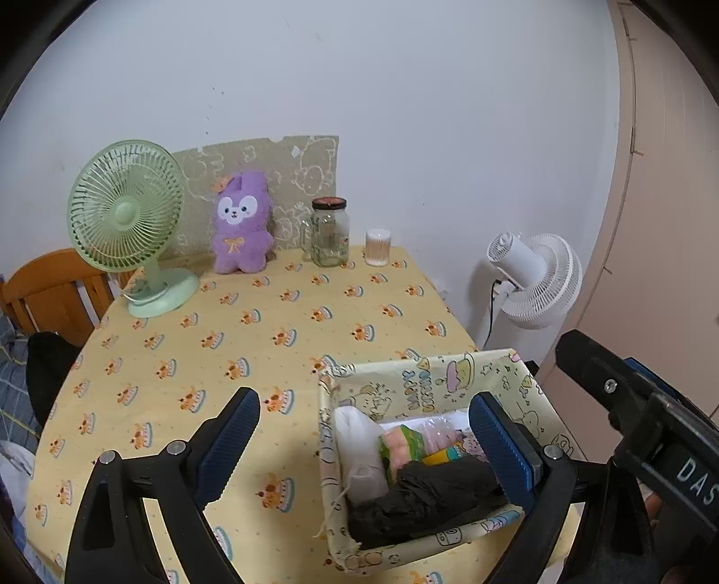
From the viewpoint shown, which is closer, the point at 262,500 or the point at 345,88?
the point at 262,500

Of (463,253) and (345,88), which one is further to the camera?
(463,253)

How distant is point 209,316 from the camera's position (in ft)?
1.400

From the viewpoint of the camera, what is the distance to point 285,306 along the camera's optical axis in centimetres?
46.2

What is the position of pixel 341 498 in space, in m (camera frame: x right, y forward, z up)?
(-0.012, 0.141, -0.112)

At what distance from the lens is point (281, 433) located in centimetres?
27.1

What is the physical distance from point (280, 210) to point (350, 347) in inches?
15.79

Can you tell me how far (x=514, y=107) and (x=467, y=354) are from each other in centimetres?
76.2

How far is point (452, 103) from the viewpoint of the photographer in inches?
20.31

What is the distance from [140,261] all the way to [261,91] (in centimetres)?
42.9

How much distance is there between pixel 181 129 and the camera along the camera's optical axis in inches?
16.44

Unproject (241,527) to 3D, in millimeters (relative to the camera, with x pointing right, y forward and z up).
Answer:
(-110, 178, -195)

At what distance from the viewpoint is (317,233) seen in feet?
1.786

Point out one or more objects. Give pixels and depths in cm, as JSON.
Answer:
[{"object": "tabletop", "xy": [252, 342], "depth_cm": 38.5}, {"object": "fabric basket", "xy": [418, 382], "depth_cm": 24.3}]

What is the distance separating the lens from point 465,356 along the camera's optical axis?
0.797 feet

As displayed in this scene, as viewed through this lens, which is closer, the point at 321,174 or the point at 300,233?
the point at 321,174

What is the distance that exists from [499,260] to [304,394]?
55.8cm

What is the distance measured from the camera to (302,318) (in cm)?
43.6
